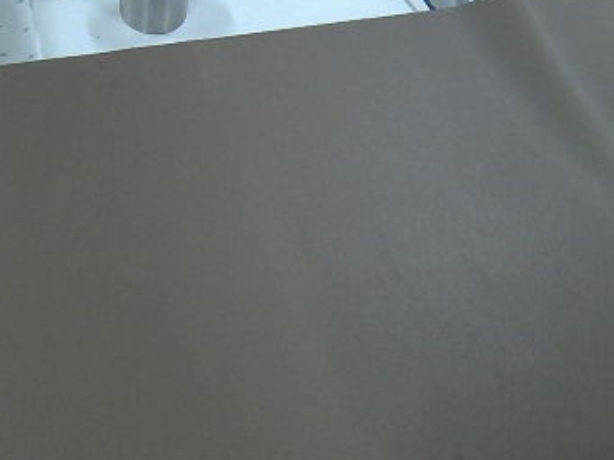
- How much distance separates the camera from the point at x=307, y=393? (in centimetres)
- Roughly 42.6 cm.
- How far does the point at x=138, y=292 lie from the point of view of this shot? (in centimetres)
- About 44.3 cm.
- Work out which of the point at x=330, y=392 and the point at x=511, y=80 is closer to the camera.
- The point at x=330, y=392 sits closer.
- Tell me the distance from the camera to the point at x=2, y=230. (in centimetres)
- It's 45.1 cm away.
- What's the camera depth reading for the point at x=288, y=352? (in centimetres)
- I'd estimate 43.8 cm.
